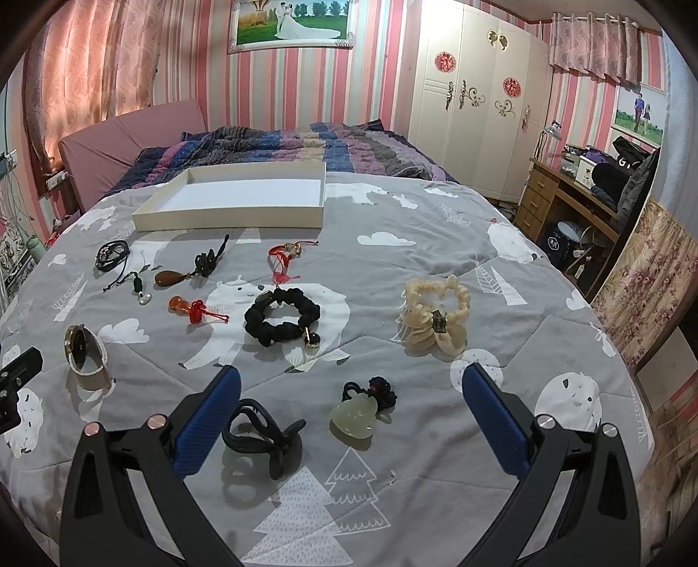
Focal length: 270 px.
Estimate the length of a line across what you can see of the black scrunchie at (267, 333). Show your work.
Real span: about 6.9 cm
Edges: (244, 317), (319, 316)
Apparent span = sqrt((319 - 244)^2 + (317 - 316)^2) = 75 px
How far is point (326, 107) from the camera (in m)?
2.47
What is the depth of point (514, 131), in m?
2.09
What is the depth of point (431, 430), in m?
0.17
